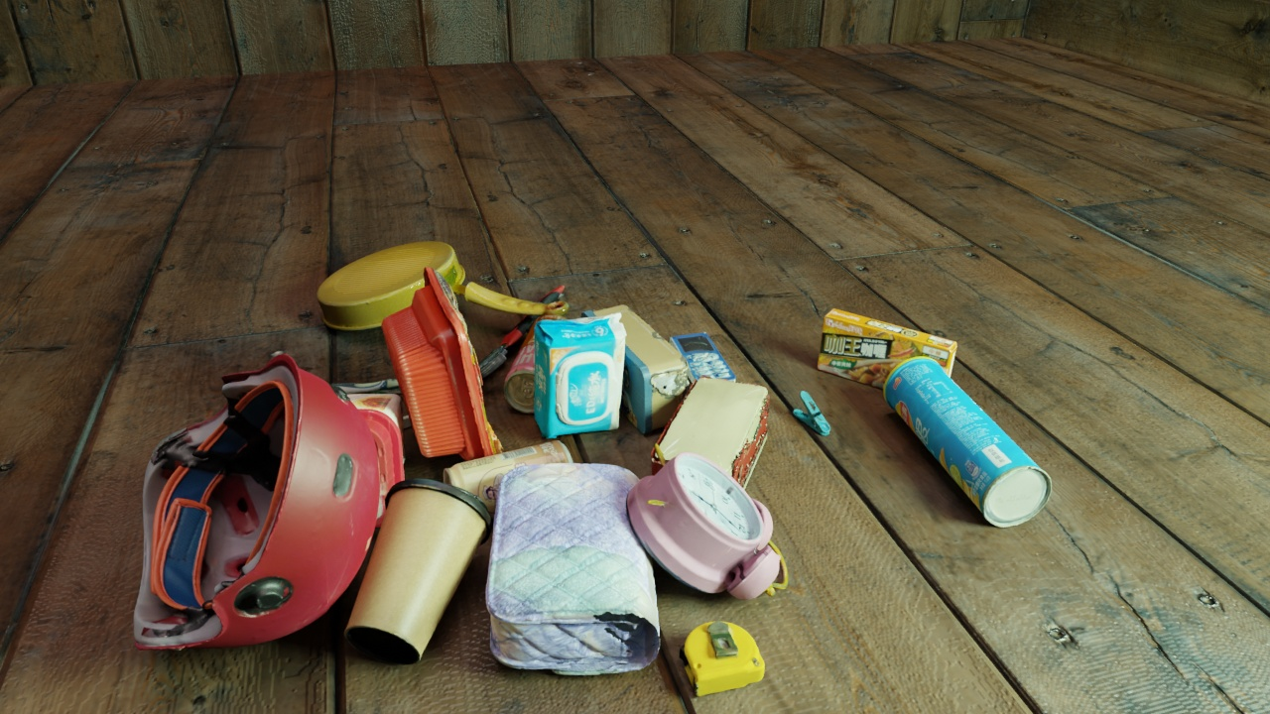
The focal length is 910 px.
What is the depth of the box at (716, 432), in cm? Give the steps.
Opposite edges: (666, 425), (766, 439)
Actual size across the view ≈ 10.1 cm
Apparent size = √((766 - 666)² + (439 - 425)²) = 101 px
Distance from the camera = focal length × actual size / apparent size = 910 × 10.1 / 101 = 91.0 cm
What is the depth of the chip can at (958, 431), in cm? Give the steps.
Opposite edges: (891, 371), (1034, 516)
Actual size across the view ≈ 20.8 cm
Apparent size = √((1034 - 891)² + (516 - 371)²) = 204 px
Distance from the camera = focal length × actual size / apparent size = 910 × 20.8 / 204 = 92.8 cm
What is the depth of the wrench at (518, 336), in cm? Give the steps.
Opposite edges: (564, 285), (481, 374)
Actual size across the view ≈ 15.5 cm
Apparent size = √((564 - 481)² + (374 - 285)²) = 122 px
Distance from the camera = focal length × actual size / apparent size = 910 × 15.5 / 122 = 115.6 cm
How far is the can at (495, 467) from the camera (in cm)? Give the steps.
Opposite edges: (444, 482), (569, 451)
Actual size across the view ≈ 12.3 cm
Apparent size = √((569 - 444)² + (482 - 451)²) = 129 px
Distance from the camera = focal length × actual size / apparent size = 910 × 12.3 / 129 = 86.8 cm
